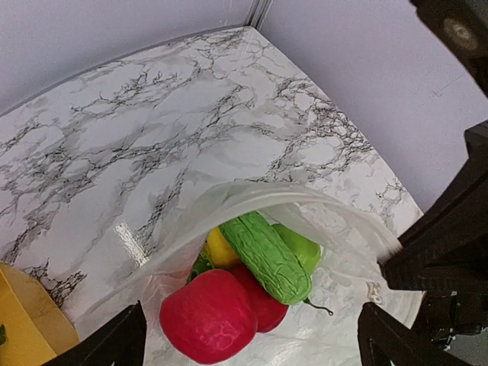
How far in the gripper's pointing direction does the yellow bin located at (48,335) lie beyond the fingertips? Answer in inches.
0.6 in
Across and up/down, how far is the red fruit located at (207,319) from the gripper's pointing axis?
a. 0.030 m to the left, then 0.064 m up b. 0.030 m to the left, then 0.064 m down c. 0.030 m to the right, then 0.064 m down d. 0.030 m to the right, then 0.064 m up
b
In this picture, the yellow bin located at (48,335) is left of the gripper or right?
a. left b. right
a
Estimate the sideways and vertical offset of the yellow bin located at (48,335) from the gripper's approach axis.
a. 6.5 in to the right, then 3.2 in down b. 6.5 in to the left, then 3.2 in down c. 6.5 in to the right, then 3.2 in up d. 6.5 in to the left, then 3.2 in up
b
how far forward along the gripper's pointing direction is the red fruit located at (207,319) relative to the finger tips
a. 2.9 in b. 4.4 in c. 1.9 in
c
